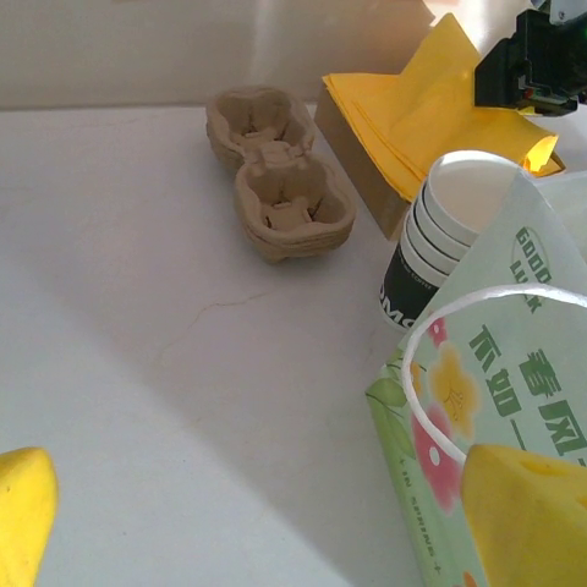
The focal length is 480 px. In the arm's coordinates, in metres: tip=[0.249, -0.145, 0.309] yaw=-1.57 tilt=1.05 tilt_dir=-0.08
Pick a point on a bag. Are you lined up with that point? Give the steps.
Bag: at (536, 373)
Spot straight below the gripper: (207, 575)
Gap right in the image ≈ 0.131 m
Gap up in the image ≈ 0.062 m
Image right, in the arm's axes = (cos(yaw), sin(yaw)) = (cos(-1.57), sin(-1.57)) = (0.001, -1.000)
Image up, in the arm's axes = (-sin(yaw), cos(yaw)) = (1.000, 0.001)
Move = gap right · image right + gap up · image up = 0.131 · (0.001, -1.000) + 0.062 · (1.000, 0.001) = (0.062, -0.131) m
Goal = tip + move = (0.249, -0.145) + (0.062, -0.131) = (0.311, -0.276) m
Distance to move = √(0.062² + (-0.131)²) = 0.145 m
Lined up (within 0.02 m)? 0.145 ≥ 0.02, so no
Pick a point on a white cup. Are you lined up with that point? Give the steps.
White cup: at (467, 182)
Spot straight below the gripper: (207, 575)
Gap right in the image ≈ 0.171 m
Gap up in the image ≈ 0.234 m
Image right, in the arm's axes = (cos(yaw), sin(yaw)) = (cos(-1.57), sin(-1.57)) = (0.001, -1.000)
Image up, in the arm's axes = (-sin(yaw), cos(yaw)) = (1.000, 0.001)
Move = gap right · image right + gap up · image up = 0.171 · (0.001, -1.000) + 0.234 · (1.000, 0.001) = (0.234, -0.171) m
Goal = tip + move = (0.249, -0.145) + (0.234, -0.171) = (0.483, -0.316) m
Distance to move = √(0.234² + (-0.171)²) = 0.290 m
Lined up (within 0.02 m)? 0.290 ≥ 0.02, so no
